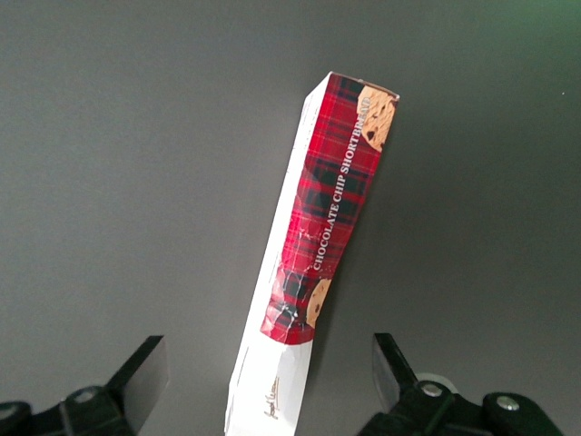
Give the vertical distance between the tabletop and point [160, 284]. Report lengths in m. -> 0.000
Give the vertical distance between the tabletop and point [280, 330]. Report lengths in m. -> 0.088
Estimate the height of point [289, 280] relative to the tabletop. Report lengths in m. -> 0.088
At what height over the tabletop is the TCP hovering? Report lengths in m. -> 0.114
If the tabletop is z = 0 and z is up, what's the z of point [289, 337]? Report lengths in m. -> 0.091
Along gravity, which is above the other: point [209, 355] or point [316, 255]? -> point [316, 255]
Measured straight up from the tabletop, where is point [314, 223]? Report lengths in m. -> 0.089
